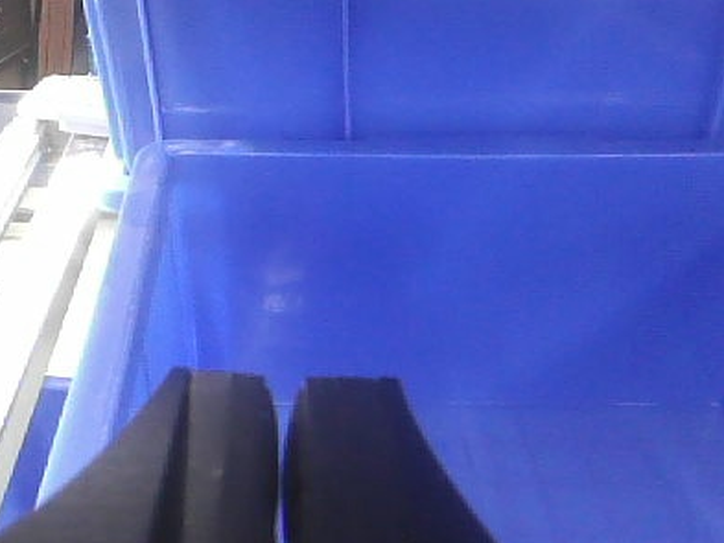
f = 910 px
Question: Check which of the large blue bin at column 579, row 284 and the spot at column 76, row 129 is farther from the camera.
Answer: the spot at column 76, row 129

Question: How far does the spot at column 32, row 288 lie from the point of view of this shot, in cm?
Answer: 59.3 centimetres

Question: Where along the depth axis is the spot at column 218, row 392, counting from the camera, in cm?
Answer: 11.4 centimetres

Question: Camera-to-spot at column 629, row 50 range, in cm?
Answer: 44.5 centimetres

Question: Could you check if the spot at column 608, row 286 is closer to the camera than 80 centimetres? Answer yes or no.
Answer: yes

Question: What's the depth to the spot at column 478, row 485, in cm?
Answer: 49.1 centimetres

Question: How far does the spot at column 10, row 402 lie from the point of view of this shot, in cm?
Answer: 49.5 centimetres

